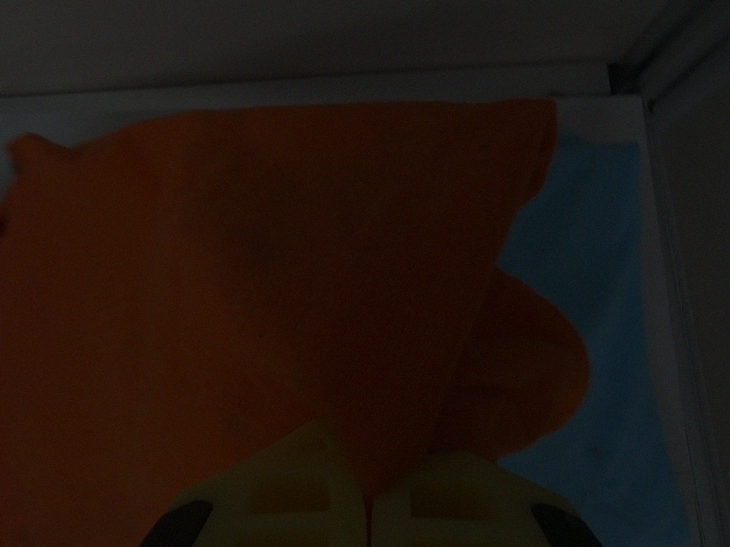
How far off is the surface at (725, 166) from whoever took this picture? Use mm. around 260 mm
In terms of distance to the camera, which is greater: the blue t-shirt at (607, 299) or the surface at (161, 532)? the blue t-shirt at (607, 299)
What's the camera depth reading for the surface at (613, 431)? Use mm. around 232 mm
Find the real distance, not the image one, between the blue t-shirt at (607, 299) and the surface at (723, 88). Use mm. around 134 mm
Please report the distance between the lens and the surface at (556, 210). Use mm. around 244 mm
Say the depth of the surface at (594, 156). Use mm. around 244 mm
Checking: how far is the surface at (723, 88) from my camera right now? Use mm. around 258 mm
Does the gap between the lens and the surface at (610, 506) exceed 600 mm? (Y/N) N
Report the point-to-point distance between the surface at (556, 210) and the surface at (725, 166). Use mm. around 103 mm
